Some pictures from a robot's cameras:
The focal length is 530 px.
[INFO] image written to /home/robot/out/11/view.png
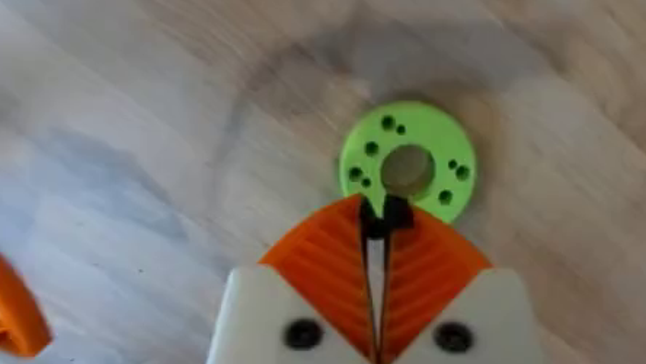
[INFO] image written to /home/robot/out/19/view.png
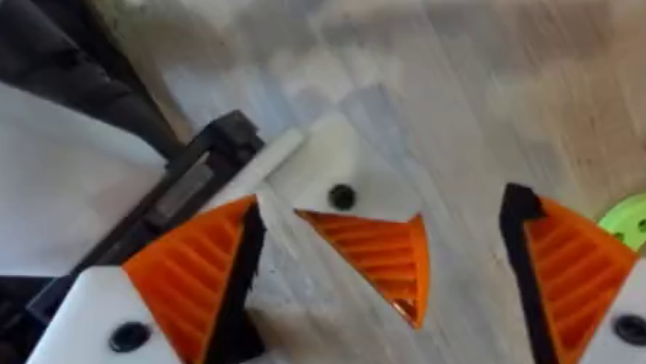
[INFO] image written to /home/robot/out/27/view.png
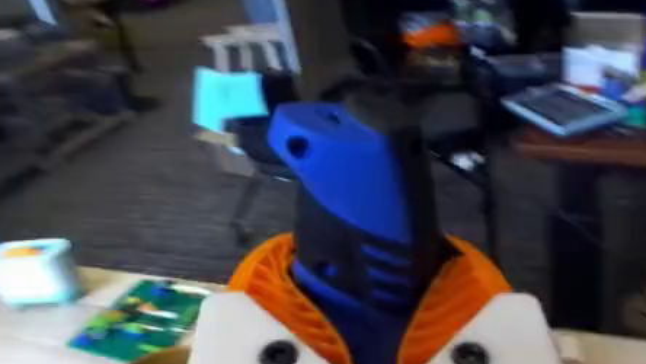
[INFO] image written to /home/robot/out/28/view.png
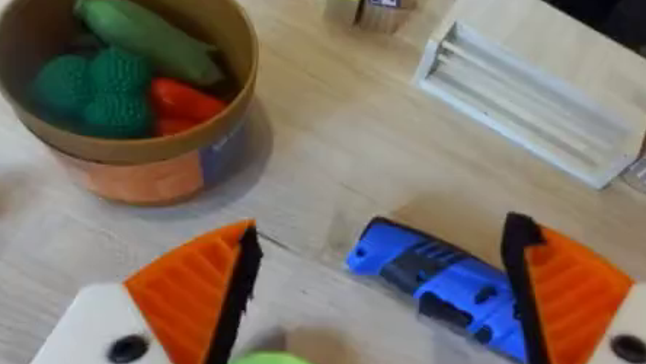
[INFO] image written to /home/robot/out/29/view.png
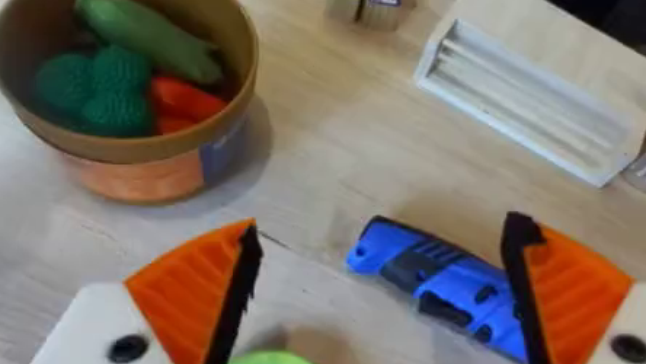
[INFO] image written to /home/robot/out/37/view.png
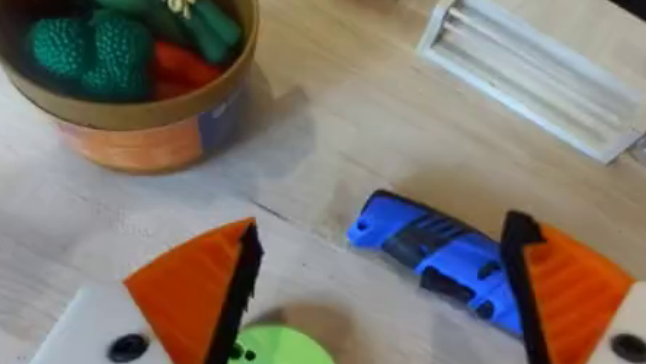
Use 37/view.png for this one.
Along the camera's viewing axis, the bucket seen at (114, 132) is 29.4 cm out.
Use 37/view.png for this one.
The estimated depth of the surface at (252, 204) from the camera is 36.8 cm.
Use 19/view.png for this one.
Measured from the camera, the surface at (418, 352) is 41.1 cm away.
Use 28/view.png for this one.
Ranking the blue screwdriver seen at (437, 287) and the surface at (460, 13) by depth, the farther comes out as the surface at (460, 13).
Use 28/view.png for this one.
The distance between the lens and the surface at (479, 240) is 39.5 cm.
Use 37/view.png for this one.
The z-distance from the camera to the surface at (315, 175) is 38.5 cm.
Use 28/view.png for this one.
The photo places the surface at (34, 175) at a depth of 37.7 cm.
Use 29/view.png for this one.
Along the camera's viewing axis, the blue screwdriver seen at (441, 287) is 33.5 cm out.
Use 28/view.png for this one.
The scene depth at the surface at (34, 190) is 37.2 cm.
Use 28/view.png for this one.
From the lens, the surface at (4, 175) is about 37.4 cm away.
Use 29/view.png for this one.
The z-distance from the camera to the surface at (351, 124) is 43.2 cm.
